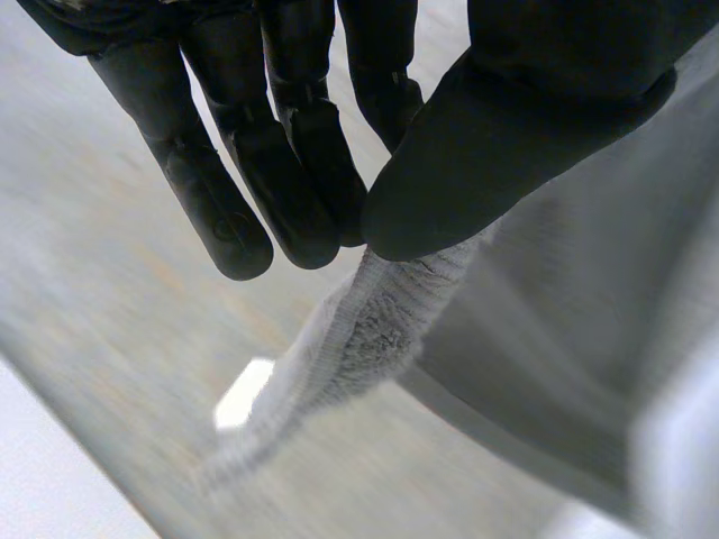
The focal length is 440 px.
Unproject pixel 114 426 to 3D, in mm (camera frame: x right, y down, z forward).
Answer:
(-319, 198, 565)

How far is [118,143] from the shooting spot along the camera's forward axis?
0.626m

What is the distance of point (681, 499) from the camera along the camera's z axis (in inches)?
17.68

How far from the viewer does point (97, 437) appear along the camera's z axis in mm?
564

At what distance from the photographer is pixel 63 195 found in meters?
0.617

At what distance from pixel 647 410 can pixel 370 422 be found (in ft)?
1.148

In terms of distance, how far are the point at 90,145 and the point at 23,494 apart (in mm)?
467

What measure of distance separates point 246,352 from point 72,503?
280 millimetres

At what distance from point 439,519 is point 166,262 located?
48.3 centimetres

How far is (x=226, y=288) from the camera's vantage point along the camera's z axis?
0.588 metres

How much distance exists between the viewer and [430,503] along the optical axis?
539 millimetres

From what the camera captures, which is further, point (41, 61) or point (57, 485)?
point (41, 61)

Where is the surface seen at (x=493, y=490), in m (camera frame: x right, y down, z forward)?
(0.164, 0.267, 0.539)

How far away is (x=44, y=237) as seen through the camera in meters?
0.609

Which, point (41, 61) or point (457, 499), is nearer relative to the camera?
point (457, 499)

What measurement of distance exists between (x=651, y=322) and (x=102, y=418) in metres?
0.720

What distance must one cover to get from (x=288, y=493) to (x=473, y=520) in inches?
9.05

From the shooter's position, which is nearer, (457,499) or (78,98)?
(457,499)

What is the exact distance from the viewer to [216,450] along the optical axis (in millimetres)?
556

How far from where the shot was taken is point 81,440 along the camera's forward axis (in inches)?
22.15

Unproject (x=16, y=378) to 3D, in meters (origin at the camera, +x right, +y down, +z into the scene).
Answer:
(-0.453, 0.139, 0.575)
